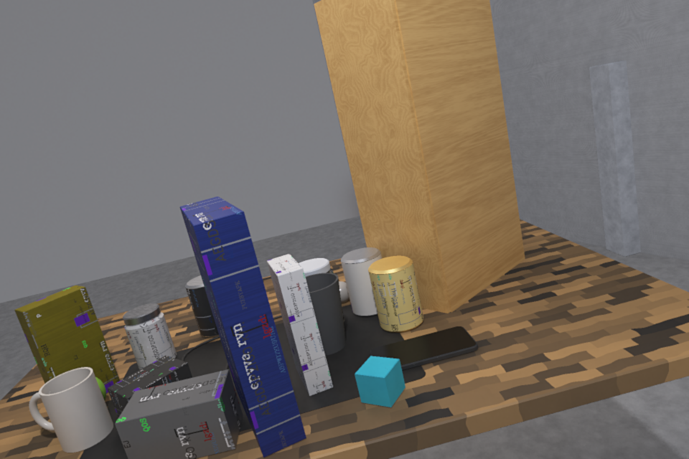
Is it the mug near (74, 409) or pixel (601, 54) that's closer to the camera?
the mug near (74, 409)
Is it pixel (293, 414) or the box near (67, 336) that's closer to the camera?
pixel (293, 414)
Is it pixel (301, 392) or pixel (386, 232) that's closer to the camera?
pixel (301, 392)
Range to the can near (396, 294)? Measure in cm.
78.9 centimetres
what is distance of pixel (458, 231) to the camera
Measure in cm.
84.5 centimetres
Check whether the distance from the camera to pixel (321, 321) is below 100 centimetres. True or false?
true
